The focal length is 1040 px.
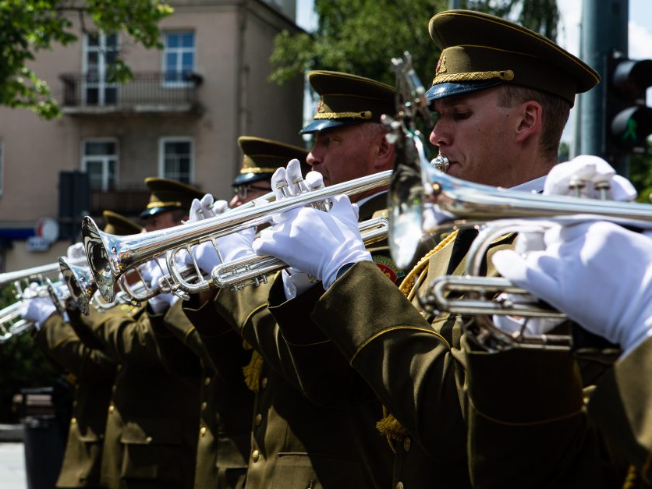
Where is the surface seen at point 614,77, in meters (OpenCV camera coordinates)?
(1.66, -0.96, 6.03)

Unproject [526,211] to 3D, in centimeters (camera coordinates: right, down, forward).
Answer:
(32, -5, 167)

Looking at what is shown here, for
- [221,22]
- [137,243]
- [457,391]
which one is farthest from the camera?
[221,22]

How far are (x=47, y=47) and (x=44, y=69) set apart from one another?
14587 mm

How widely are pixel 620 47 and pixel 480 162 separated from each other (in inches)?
151

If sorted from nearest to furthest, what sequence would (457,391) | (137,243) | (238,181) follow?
(457,391)
(137,243)
(238,181)

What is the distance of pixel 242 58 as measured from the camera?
25.7 m

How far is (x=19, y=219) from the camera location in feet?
86.3

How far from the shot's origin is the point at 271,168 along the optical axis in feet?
17.4

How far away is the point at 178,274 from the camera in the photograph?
3663 millimetres

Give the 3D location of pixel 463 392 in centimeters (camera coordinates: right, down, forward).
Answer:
(28, 30, 213)

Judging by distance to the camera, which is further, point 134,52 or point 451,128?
point 134,52

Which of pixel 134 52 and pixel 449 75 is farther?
pixel 134 52

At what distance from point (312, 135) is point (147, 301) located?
112 cm

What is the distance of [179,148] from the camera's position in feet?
85.5

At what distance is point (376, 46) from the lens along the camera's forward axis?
21.3 metres

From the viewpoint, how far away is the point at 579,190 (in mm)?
1765

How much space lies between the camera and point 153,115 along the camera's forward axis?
1024 inches

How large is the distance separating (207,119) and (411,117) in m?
24.4

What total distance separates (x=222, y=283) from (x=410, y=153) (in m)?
1.57

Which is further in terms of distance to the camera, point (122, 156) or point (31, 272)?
point (122, 156)

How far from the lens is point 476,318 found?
180 cm

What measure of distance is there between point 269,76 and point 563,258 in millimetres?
25195
